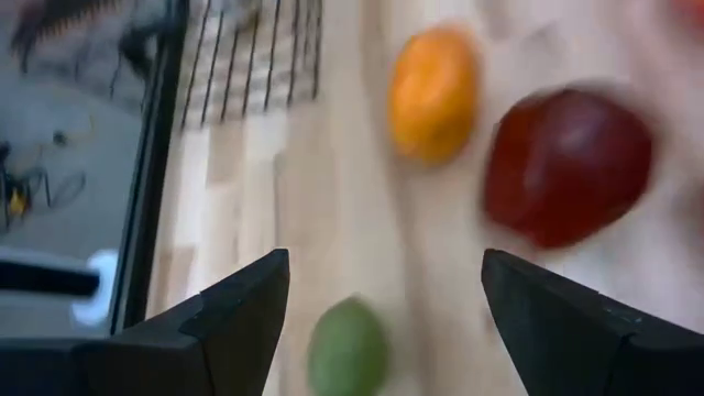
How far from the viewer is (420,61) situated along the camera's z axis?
0.21 m

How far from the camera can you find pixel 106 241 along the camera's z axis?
64.12 inches

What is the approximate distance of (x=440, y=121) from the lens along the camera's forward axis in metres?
0.21

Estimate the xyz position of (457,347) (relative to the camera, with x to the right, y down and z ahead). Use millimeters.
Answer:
(60, 86, 209)

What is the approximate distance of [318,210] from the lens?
274 millimetres

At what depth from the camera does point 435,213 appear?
0.24 metres

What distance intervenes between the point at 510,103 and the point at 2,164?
2993 mm

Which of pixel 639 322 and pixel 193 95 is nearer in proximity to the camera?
pixel 639 322

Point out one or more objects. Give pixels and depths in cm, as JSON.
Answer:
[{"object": "small green lime", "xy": [347, 352], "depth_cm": 19.2}]

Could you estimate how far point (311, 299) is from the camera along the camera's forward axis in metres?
0.25

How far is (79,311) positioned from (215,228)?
5.319ft

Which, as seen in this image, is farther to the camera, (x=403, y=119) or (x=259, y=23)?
(x=259, y=23)

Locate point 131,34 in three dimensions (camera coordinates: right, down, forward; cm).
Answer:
(-25.4, -18.9, 40.1)

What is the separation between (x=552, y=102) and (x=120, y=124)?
2217 mm

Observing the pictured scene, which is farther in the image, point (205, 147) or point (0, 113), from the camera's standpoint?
point (0, 113)

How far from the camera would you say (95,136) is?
6.349 ft

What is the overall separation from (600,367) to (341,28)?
1.098 ft

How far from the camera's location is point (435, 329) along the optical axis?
21.7cm
